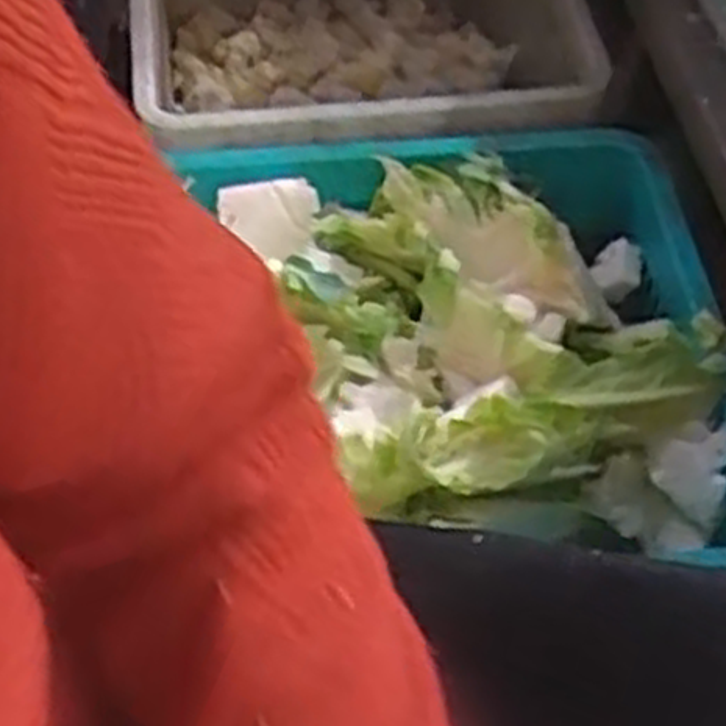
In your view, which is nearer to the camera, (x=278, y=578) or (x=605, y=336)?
(x=278, y=578)

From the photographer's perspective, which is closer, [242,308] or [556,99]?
[242,308]

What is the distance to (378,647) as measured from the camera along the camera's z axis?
0.362 m

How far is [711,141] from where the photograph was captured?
2.381ft

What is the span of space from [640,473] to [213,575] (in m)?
0.436

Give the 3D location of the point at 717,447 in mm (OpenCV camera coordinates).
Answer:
(199, 47, 713)

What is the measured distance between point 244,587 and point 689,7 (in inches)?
20.92

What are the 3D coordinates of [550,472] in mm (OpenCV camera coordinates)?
(103, 60, 694)

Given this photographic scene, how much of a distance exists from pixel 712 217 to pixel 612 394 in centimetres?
12.8

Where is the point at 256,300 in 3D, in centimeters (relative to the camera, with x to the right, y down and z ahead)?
(-3.0, -1.8, 35.2)

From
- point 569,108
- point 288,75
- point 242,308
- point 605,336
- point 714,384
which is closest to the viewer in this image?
point 242,308

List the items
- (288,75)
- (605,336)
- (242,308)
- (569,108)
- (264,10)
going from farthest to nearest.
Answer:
(264,10) > (288,75) > (569,108) > (605,336) > (242,308)

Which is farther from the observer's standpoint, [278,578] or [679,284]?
[679,284]

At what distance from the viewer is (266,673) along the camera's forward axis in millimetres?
342

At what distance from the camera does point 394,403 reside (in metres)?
0.734

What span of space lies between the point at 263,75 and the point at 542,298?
510mm

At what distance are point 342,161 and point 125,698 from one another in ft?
1.742

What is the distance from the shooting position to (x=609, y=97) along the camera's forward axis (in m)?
0.897

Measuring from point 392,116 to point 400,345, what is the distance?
219mm

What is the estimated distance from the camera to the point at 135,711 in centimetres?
36.8

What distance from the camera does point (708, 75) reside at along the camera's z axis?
2.355 ft

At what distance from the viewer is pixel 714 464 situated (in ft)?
2.350

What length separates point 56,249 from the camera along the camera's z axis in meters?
0.257
